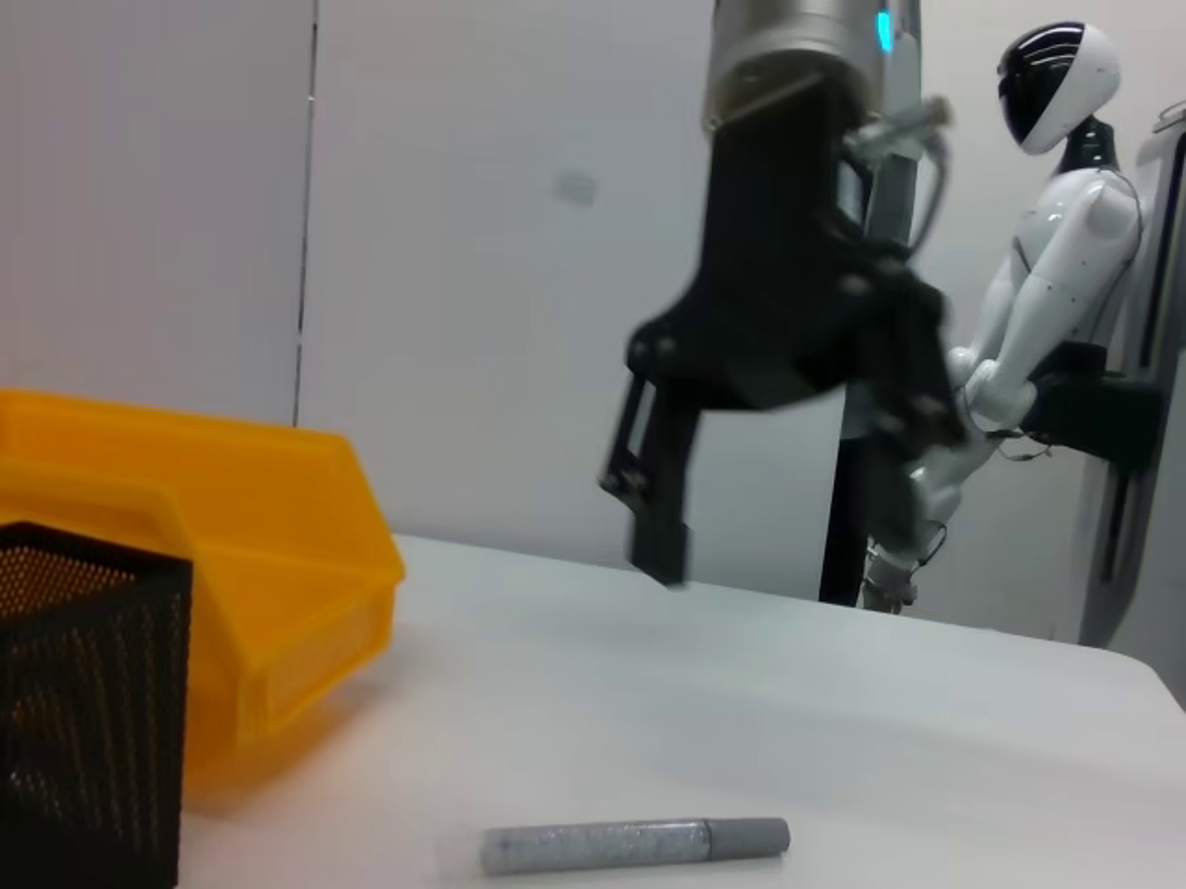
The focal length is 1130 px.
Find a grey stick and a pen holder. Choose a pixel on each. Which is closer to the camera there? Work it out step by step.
Grey stick: at (634, 847), depth: about 40.2 cm
Pen holder: at (84, 704), depth: about 31.3 cm
Depths: 31.3 < 40.2
Answer: pen holder
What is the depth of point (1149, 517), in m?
1.809
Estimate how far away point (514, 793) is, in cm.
44.9
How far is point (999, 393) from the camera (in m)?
1.763
